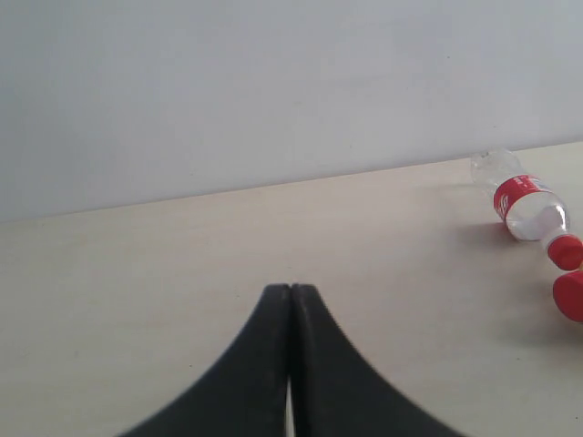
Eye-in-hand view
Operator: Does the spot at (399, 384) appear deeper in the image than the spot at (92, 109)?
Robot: no
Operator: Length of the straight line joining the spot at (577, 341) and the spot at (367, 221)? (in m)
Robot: 0.261
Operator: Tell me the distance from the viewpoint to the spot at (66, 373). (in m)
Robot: 0.388
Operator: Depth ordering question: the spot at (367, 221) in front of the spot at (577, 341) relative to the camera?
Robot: no
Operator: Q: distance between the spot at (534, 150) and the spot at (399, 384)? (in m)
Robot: 0.553
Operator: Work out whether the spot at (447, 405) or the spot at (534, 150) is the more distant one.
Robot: spot at (534, 150)
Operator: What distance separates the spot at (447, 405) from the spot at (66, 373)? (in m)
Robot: 0.312
